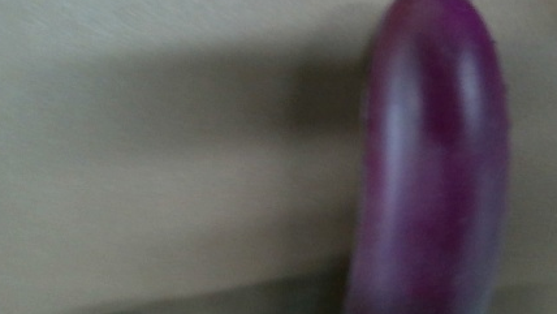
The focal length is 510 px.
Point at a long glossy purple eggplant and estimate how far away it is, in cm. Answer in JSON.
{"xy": [424, 259], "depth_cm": 12.5}
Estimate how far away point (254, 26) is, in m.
0.139
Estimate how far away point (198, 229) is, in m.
0.152
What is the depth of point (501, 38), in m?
0.153
